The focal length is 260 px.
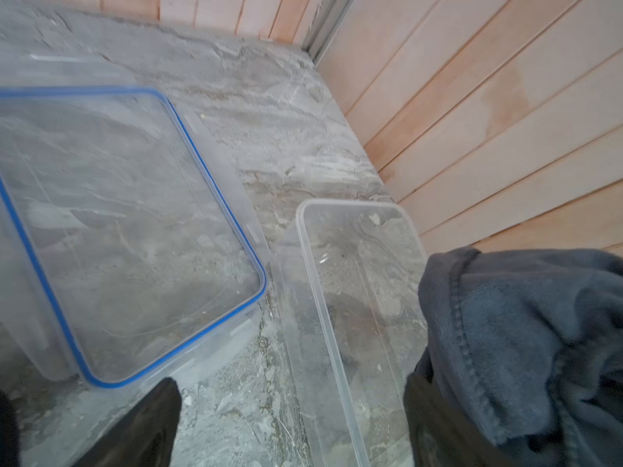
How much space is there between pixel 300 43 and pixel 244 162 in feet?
1.070

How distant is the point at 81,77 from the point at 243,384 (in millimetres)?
300

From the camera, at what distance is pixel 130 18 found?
29.6 centimetres

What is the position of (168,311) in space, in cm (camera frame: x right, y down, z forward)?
(-11.3, 5.8, 19.7)

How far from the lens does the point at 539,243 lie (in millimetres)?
393

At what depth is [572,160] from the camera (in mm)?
350

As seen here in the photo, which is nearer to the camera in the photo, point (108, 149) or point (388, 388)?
point (108, 149)

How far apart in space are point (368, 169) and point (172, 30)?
324mm

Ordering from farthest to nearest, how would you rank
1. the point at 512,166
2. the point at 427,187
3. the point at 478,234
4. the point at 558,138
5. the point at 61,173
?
the point at 427,187
the point at 478,234
the point at 512,166
the point at 558,138
the point at 61,173

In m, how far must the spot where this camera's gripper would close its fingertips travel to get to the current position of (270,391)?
0.145

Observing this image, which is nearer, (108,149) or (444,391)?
(444,391)

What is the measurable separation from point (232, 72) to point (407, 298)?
370mm

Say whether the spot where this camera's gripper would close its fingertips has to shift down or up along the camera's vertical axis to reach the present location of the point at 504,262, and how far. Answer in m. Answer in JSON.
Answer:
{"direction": "up", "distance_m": 0.035}

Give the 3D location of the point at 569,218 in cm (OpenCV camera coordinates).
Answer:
(33.3, -1.8, 36.6)

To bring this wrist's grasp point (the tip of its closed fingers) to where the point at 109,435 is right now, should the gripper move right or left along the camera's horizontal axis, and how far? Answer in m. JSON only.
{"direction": "left", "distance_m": 0.045}

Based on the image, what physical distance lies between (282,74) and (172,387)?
17.14 inches

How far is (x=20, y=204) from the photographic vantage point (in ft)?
0.562

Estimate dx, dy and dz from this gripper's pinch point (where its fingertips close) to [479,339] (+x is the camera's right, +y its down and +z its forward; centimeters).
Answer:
(9.9, 0.3, 5.7)

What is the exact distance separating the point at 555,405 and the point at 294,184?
27.7cm

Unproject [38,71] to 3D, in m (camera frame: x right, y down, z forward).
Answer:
(-0.237, -0.132, 0.213)

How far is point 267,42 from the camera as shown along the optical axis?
0.430 metres

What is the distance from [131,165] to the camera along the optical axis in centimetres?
22.6

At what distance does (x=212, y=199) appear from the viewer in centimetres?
25.7

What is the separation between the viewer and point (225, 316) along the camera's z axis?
21.3 cm

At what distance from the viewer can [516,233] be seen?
40.8 cm

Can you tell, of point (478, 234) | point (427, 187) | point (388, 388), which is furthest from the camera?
point (427, 187)

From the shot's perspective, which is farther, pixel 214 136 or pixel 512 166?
pixel 512 166
